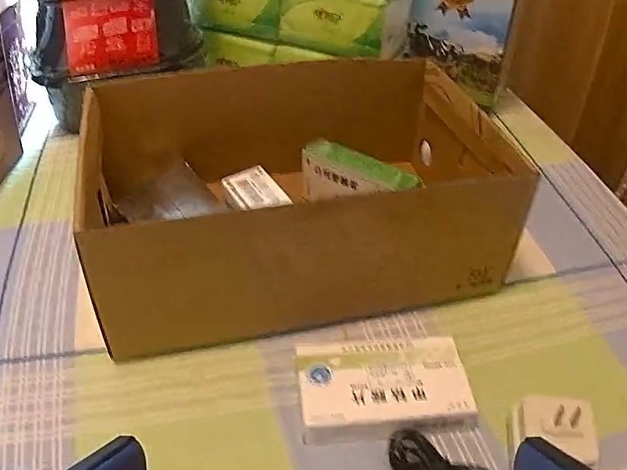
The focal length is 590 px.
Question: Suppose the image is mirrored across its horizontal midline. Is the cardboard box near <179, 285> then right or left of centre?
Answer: Left.

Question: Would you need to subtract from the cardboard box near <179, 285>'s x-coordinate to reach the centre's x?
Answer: No.

